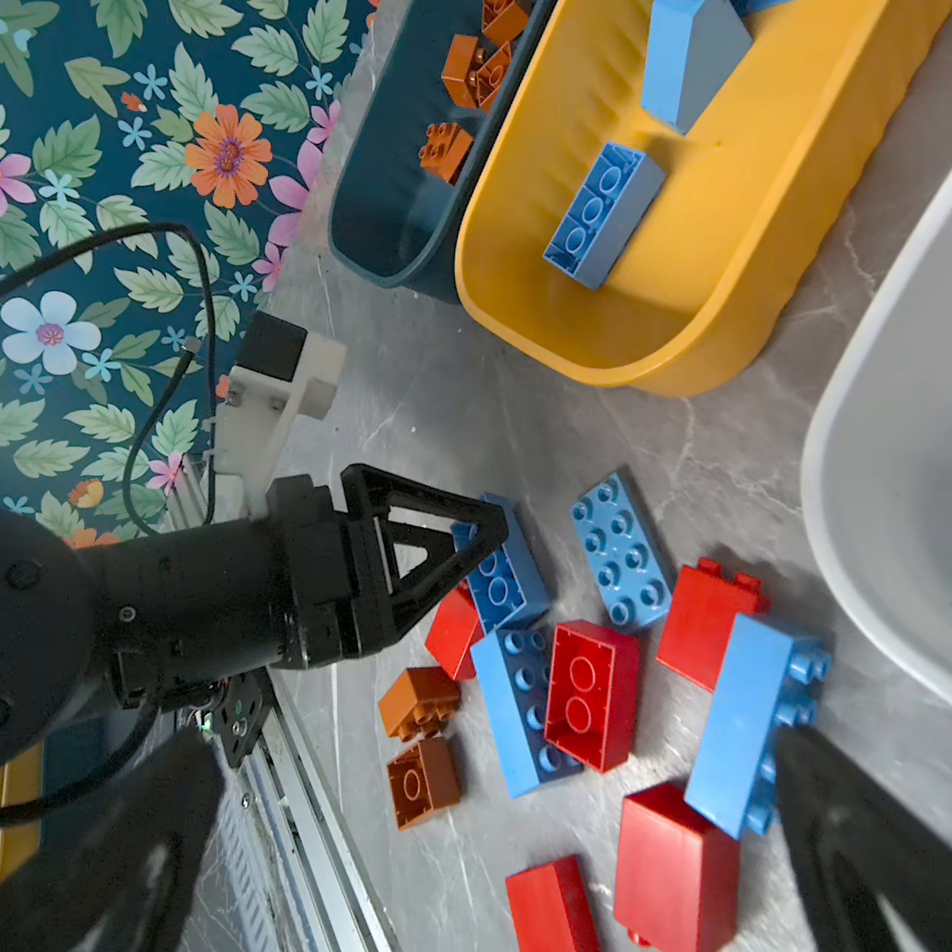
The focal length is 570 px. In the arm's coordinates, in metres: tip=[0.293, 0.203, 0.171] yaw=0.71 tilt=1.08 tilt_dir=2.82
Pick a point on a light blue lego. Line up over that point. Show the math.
Light blue lego: pixel (776, 663)
Where the gripper would land: (797, 723)
Gap right in the picture ≈ 0.007 m (as if seen from straight overhead; perspective puts the point's pixel left of the landing spot)
Gap up in the picture ≈ 0.017 m
Picture right, in the arm's axes = (cos(yaw), sin(yaw)) = (cos(0.71), sin(0.71)) = (0.758, 0.652)
Picture up, in the arm's axes = (-sin(yaw), cos(yaw)) = (-0.652, 0.758)
Move = gap right × picture right + gap up × picture up = 0.007 × (0.758, 0.652) + 0.017 × (-0.652, 0.758) = (-0.006, 0.017) m
New position = tip + move = (0.293, 0.203) + (-0.006, 0.017) = (0.287, 0.220) m
Distance to move = √((-0.006)² + 0.017²) = 0.018 m
Lined up to begin with (within 0.02 m)? 0.018 < 0.02, so yes
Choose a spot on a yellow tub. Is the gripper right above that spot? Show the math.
Yellow tub: pixel (877, 17)
Where the gripper would land: (797, 723)
Gap right in the picture ≈ 0.081 m
Gap up in the picture ≈ 0.185 m
Picture right, in the arm's axes = (cos(yaw), sin(yaw)) = (cos(0.71), sin(0.71)) = (0.758, 0.652)
Picture up, in the arm's axes = (-sin(yaw), cos(yaw)) = (-0.652, 0.758)
Move = gap right × picture right + gap up × picture up = 0.081 × (0.758, 0.652) + 0.185 × (-0.652, 0.758) = (-0.059, 0.193) m
New position = tip + move = (0.293, 0.203) + (-0.059, 0.193) = (0.234, 0.396) m
Distance to move = √((-0.059)² + 0.193²) = 0.202 m
Lined up (within 0.02 m)? 0.202 ≥ 0.02, so no
